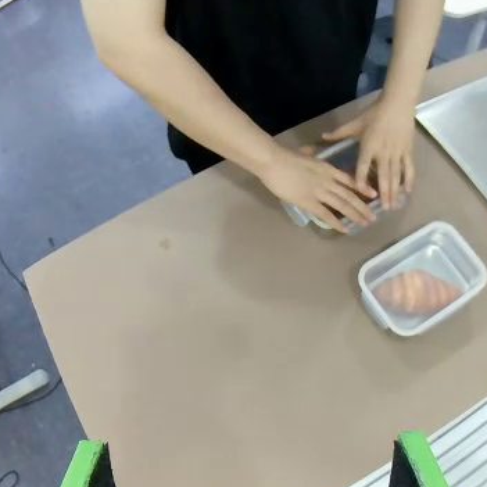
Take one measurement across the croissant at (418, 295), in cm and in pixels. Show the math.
True size ≈ 7.3 cm
Opposite edges: (418, 269), (418, 314)
Size in pixels = 314 - 269 = 45 px
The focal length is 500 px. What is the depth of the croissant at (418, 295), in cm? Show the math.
Distance from the camera = focal length · true size / size in pixels = 500 · 7.3 / 45 = 81.1 cm
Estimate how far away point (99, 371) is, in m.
0.791
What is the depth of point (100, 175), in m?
2.013
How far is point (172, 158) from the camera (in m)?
2.011
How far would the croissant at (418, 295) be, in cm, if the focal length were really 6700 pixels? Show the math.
Distance from the camera = focal length · true size / size in pixels = 6700 · 7.3 / 45 = 1086.9 cm
